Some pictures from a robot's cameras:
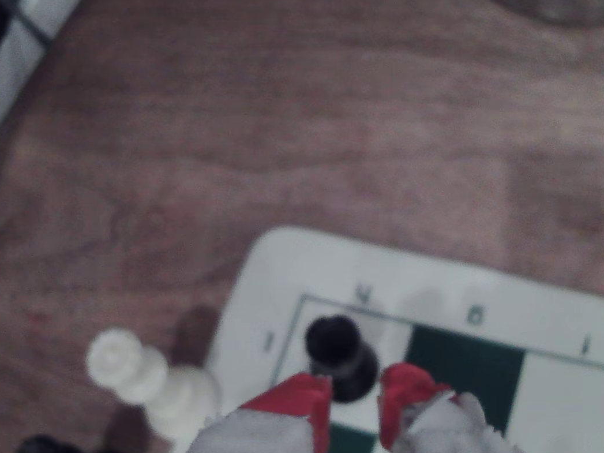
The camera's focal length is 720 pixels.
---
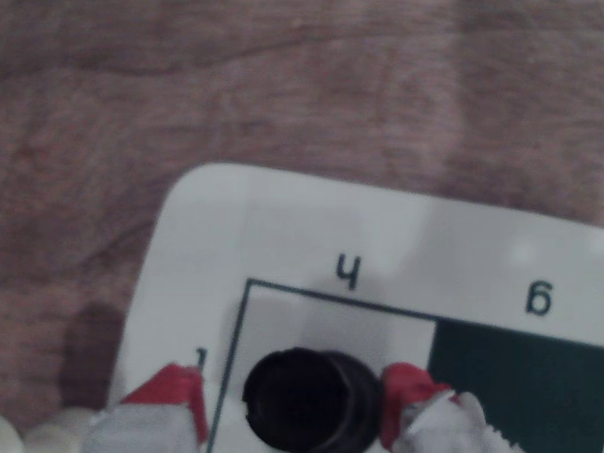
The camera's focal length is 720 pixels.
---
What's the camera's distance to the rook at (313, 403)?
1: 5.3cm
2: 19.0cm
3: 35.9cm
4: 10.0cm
4
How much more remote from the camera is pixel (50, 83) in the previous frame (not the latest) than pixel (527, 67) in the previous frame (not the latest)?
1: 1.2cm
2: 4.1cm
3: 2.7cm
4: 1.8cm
2
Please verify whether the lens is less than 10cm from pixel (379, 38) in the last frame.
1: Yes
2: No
2
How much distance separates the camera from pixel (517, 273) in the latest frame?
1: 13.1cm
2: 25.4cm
1
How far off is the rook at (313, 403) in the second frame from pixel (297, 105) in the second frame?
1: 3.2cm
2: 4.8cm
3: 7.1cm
3
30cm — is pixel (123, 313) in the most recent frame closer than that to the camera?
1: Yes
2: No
1
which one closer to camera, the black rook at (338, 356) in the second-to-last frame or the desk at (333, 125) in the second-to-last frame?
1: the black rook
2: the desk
1
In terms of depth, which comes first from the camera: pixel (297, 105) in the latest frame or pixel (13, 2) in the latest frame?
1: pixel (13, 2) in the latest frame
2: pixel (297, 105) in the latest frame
2
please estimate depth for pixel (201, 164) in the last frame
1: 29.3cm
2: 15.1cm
2
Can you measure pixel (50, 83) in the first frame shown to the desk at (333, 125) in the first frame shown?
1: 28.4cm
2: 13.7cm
2
